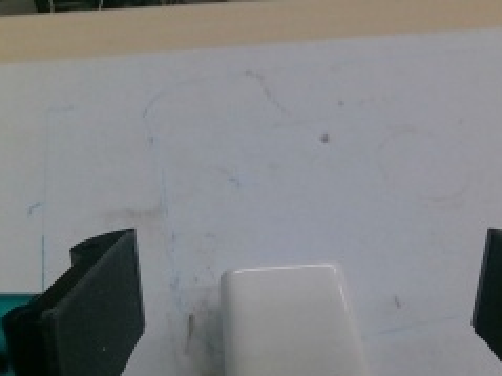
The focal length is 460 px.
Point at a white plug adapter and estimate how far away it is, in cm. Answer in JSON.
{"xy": [297, 339], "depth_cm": 15.4}
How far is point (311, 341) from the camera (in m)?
0.154
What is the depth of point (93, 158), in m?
0.232
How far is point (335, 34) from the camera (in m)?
0.312
